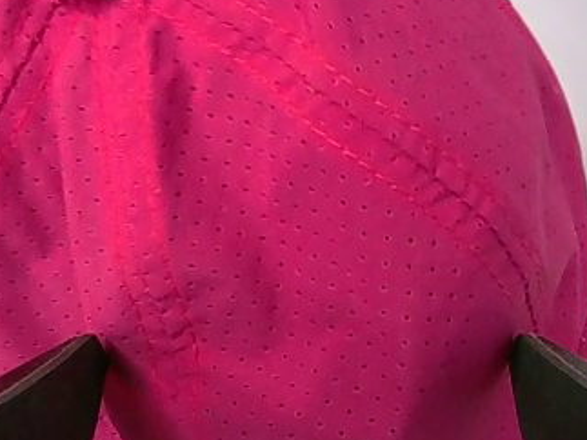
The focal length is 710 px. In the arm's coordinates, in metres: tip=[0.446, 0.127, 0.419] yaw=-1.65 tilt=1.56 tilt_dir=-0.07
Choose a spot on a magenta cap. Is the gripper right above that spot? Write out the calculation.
Magenta cap: at (275, 155)
Spot straight below the gripper: (304, 356)
Offset right in the image ≈ 0.007 m, after correcting for the viewing angle (in raw pixels, the point is left of the landing spot)
Offset up in the image ≈ 0.026 m
Image right, in the arm's axes = (cos(yaw), sin(yaw)) = (cos(-1.65), sin(-1.65)) = (-0.079, -0.997)
Image up, in the arm's axes = (-sin(yaw), cos(yaw)) = (0.997, -0.079)
Move = offset right × image right + offset up × image up = 0.007 × (-0.079, -0.997) + 0.026 × (0.997, -0.079) = (0.025, -0.009) m
Target = tip + move = (0.446, 0.127) + (0.025, -0.009) = (0.471, 0.118) m
Length of the move = √(0.025² + (-0.009)²) = 0.027 m
Lined up (within 0.02 m)? 0.027 ≥ 0.02, so no
